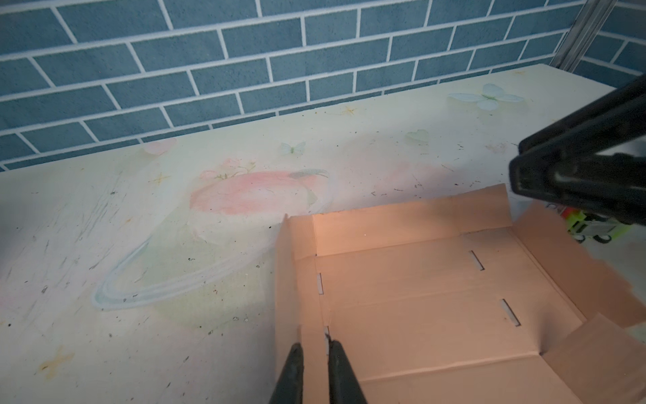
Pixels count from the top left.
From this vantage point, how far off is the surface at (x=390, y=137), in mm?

355

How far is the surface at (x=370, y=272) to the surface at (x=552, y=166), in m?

0.141

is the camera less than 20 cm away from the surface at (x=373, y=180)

No

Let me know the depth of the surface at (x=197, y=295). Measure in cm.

21.1

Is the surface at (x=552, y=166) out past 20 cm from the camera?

No

